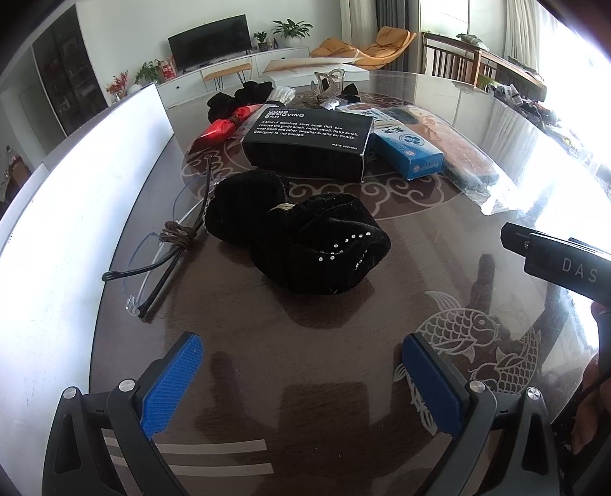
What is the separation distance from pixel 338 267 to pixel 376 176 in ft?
0.41

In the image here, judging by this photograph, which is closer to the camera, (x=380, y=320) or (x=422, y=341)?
(x=422, y=341)

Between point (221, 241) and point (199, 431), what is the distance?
4.91 inches

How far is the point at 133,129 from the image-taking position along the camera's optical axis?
0.667 ft

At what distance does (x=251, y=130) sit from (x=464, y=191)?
0.19m

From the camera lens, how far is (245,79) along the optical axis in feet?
6.92

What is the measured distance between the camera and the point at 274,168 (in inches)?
8.03

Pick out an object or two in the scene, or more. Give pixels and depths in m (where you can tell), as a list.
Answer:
- white box wall (69, 215)
- black soap-bar box (310, 137): 0.174 m
- red packet (221, 127): 0.243 m
- black velvet hair accessory (306, 238): 0.109 m
- blue carton (407, 147): 0.178 m

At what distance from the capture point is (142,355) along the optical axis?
0.375ft

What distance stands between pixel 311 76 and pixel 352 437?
0.53 metres

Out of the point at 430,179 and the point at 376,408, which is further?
the point at 430,179

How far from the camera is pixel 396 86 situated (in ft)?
1.28

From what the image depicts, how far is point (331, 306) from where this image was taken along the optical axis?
0.13 m

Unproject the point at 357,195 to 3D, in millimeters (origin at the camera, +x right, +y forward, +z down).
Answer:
(40, 180, -41)

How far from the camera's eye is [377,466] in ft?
0.24

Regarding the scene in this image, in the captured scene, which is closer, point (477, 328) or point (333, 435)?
point (333, 435)

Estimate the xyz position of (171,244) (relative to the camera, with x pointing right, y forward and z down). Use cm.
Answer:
(-10.5, 16.7, -0.4)

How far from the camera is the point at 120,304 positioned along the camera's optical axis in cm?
13.7
